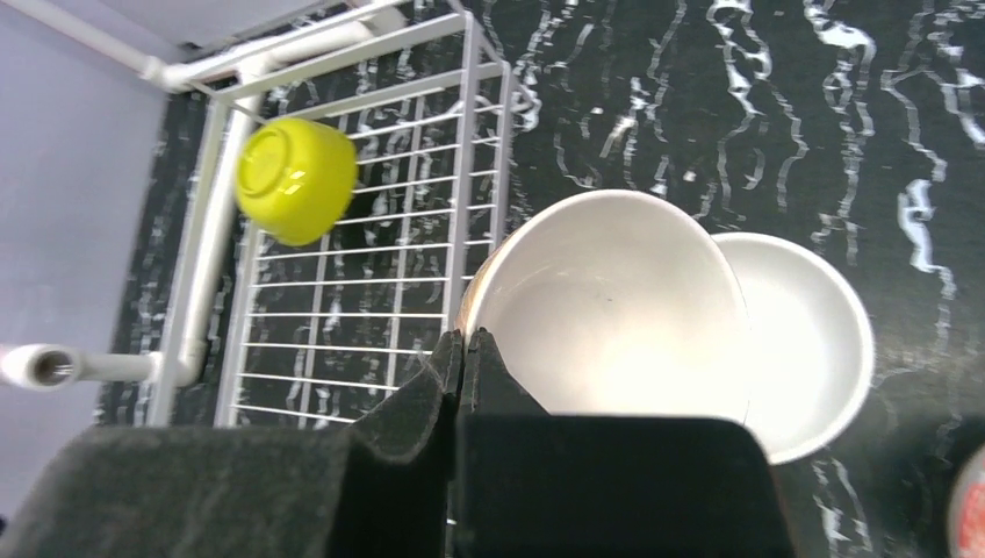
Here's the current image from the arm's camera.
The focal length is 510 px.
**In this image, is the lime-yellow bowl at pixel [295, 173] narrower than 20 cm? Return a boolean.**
True

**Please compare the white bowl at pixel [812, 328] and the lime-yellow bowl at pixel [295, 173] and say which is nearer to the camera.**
white bowl

